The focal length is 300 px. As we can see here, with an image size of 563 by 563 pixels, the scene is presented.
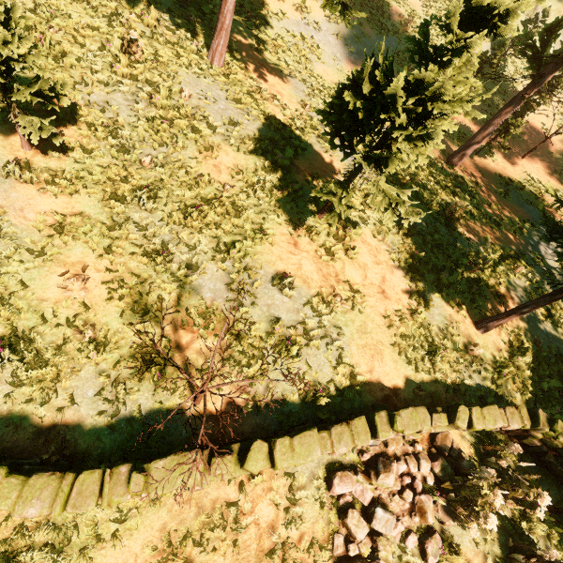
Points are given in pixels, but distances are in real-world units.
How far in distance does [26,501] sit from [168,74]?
36.5 ft

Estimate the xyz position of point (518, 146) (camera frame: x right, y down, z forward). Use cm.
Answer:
(1627, -928, 2058)

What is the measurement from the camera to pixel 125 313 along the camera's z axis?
6.09m

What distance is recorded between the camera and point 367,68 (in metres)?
5.52

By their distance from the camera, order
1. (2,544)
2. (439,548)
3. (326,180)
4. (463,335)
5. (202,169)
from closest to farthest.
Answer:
1. (2,544)
2. (439,548)
3. (202,169)
4. (463,335)
5. (326,180)

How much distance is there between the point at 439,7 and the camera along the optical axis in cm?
2378

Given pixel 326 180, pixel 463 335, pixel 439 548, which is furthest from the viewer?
pixel 326 180

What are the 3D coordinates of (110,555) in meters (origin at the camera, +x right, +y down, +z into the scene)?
(-2.60, 4.14, 4.59)

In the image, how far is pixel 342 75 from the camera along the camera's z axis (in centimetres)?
1684

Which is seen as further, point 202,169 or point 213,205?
point 202,169

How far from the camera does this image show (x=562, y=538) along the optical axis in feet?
24.0

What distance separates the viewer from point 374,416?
576 cm

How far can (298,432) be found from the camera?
5.26 metres

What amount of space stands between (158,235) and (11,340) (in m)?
3.37

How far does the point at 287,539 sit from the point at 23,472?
4193 mm

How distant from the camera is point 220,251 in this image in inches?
297

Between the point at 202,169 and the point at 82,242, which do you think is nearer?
the point at 82,242

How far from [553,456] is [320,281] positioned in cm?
715

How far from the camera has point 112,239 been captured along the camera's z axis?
6.63m

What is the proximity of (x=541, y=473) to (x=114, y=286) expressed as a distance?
37.8 feet

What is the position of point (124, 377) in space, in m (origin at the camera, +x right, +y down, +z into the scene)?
(-2.95, 1.80, 5.65)

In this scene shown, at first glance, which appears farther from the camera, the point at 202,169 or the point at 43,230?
the point at 202,169

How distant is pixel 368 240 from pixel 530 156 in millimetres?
19328
